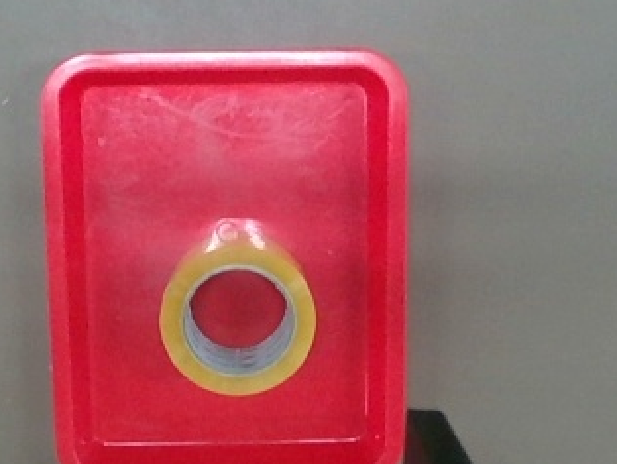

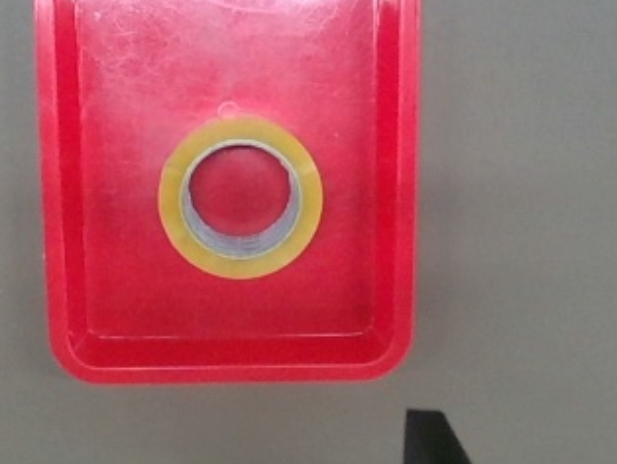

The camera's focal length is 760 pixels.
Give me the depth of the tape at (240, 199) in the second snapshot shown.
56.2 cm.
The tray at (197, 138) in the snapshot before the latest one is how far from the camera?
56.7 cm.
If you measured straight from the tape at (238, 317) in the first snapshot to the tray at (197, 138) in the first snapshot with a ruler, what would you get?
14.3 cm.
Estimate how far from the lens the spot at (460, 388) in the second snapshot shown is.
61.5 cm.
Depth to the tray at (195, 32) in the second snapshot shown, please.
53.0 cm.
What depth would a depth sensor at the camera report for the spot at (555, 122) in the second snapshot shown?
57.2 cm.
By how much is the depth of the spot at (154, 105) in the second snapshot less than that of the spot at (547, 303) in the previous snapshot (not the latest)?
8.1 cm.
